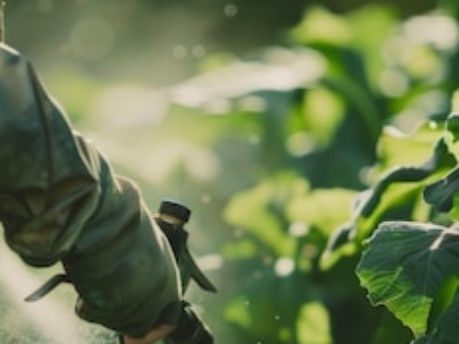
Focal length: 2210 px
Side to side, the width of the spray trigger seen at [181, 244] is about 2 cm.
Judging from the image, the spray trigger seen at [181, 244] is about 10 cm long.
